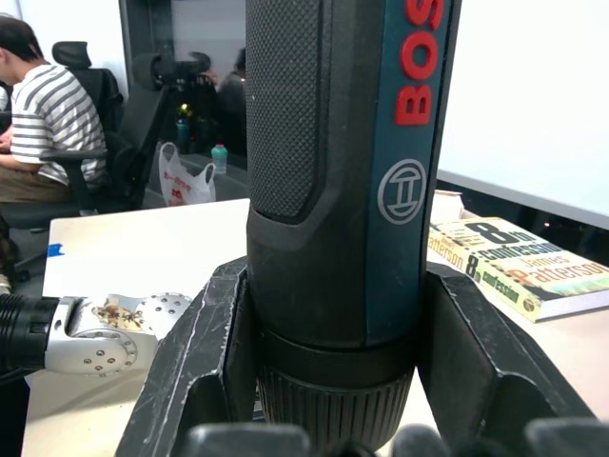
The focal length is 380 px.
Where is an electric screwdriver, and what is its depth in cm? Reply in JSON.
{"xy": [349, 76], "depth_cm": 5.7}
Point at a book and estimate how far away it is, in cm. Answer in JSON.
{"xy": [548, 283], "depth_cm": 46.1}
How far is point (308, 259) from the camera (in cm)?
6.5
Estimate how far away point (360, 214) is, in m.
0.062
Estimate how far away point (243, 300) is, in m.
0.073
